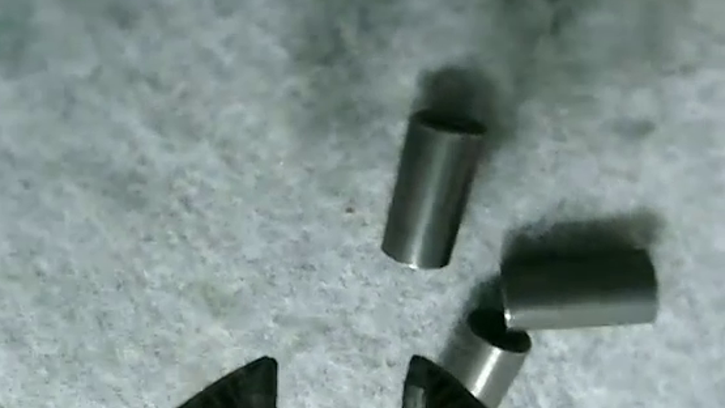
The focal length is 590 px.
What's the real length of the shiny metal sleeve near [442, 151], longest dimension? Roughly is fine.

3 cm

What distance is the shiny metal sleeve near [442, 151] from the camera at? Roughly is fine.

13 cm

